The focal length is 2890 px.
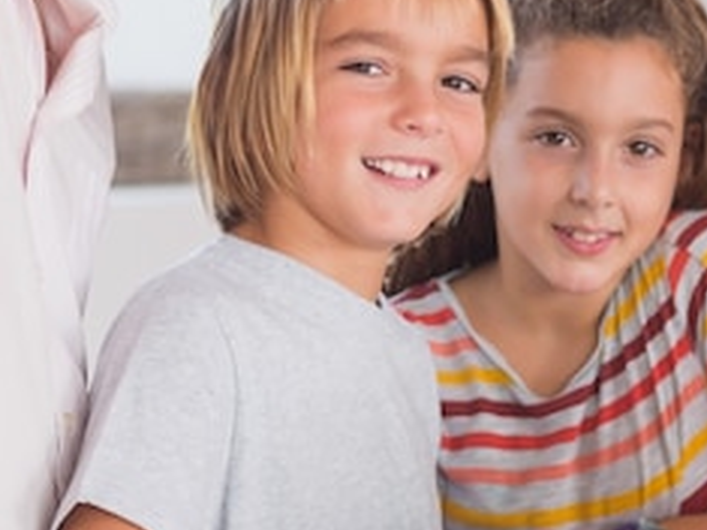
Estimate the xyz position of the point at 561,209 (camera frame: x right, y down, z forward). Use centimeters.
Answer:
(16, -4, 224)

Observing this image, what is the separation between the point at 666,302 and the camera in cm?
226

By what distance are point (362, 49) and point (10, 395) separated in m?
0.34

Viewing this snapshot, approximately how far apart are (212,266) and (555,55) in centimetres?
48

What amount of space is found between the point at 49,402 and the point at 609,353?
1.96ft

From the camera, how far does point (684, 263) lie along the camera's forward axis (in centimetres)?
228

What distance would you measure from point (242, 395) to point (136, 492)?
122mm

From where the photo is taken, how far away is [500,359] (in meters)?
2.28

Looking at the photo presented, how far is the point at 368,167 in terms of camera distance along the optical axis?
1925 millimetres

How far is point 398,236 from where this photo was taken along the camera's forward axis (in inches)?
76.3

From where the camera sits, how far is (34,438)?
1803 mm

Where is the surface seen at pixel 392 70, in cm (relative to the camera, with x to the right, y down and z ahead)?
(3, -13, 195)

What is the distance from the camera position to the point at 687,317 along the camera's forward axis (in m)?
2.26

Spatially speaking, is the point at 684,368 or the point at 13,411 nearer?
the point at 13,411

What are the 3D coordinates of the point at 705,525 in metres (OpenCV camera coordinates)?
(0.26, 0.19, 2.12)

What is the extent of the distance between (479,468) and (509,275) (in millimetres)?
161

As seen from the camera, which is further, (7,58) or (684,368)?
(684,368)

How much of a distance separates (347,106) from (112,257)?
6.54 feet

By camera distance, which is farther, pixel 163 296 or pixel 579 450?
pixel 579 450

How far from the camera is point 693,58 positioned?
2.31 m

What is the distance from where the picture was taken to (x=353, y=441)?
1910 mm
